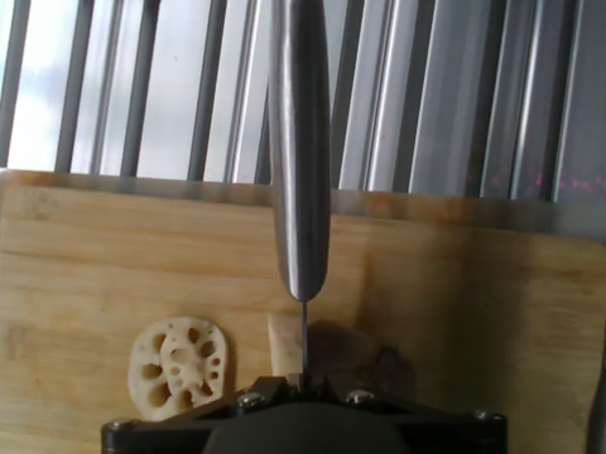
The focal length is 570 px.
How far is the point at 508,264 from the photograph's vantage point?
0.986 ft

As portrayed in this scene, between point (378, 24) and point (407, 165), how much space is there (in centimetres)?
8.3

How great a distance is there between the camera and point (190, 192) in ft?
1.101

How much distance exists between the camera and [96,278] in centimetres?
32.4

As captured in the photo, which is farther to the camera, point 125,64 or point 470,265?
point 125,64

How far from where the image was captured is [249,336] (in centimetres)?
31.4

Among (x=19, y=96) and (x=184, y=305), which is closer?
(x=184, y=305)

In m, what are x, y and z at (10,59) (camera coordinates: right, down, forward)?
(-0.176, -0.101, 0.350)

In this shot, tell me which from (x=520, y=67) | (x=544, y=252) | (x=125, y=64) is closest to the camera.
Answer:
(x=544, y=252)

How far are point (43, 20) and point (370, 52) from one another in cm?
19.8

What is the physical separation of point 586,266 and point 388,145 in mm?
124

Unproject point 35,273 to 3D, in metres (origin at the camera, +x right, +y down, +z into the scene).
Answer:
(-0.151, 0.026, 0.328)

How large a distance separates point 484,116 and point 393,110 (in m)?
0.051

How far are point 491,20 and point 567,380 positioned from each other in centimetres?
20.1

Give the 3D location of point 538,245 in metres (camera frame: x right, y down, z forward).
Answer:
(0.124, 0.010, 0.299)

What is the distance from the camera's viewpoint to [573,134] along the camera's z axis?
0.316 meters

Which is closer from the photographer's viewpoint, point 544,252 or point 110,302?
point 544,252

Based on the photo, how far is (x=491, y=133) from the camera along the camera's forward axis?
1.050 feet

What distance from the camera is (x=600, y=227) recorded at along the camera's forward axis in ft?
1.020

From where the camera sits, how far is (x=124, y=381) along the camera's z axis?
32.2 cm

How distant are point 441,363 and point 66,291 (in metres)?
0.211

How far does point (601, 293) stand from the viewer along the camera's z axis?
0.968ft

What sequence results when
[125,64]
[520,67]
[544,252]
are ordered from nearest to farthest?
[544,252] → [520,67] → [125,64]
